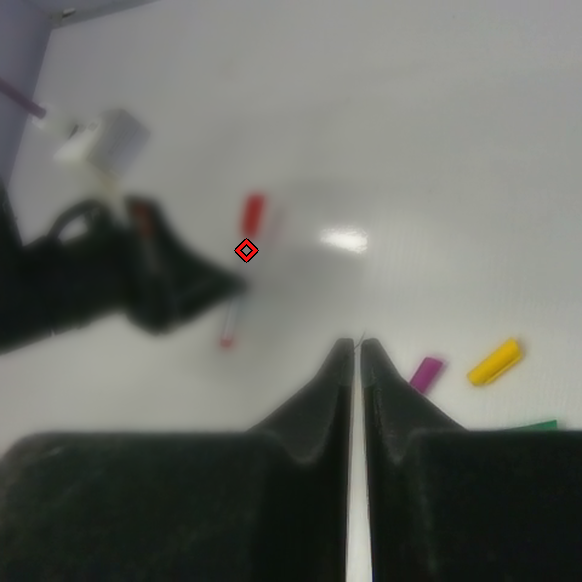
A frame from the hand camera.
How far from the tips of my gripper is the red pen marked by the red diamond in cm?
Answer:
31.5
